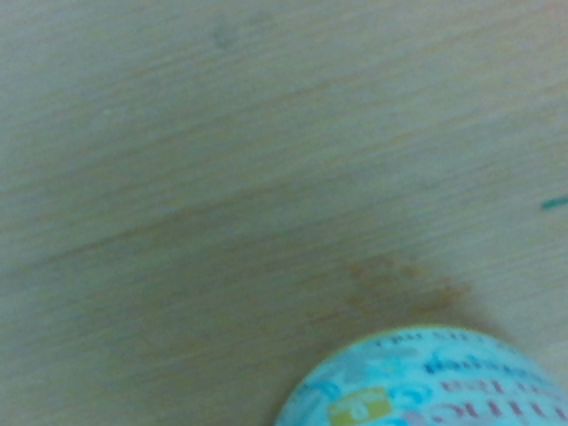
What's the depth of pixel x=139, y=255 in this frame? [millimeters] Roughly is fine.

200 mm

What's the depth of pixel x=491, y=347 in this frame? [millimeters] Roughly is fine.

198 mm

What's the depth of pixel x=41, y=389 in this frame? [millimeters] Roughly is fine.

203 mm

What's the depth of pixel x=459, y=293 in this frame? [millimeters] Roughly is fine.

209 mm

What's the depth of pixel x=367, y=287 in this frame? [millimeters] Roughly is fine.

206 mm

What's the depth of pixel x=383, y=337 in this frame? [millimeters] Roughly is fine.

203 mm

